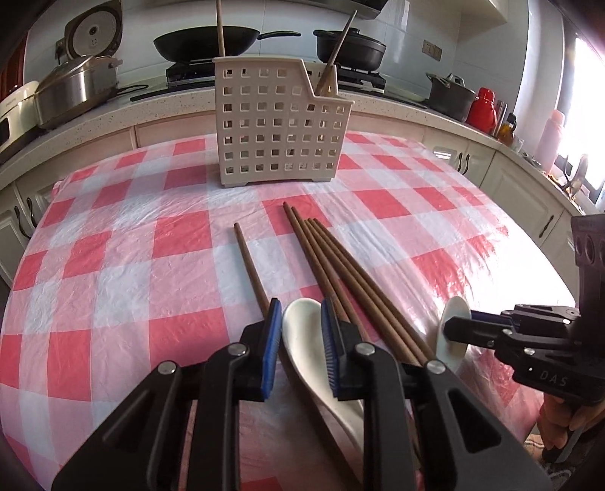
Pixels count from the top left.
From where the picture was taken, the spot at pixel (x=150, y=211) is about 21.3 cm away.
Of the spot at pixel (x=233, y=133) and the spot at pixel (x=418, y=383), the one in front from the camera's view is the spot at pixel (x=418, y=383).
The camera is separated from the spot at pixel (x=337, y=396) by 6.8 cm.
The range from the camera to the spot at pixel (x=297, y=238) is 20.6 cm.
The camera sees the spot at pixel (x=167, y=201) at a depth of 22.8 cm.
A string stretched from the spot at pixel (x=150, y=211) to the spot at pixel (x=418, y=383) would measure 26.8 cm.
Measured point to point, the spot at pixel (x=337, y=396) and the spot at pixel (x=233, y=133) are 23.4 cm apart.
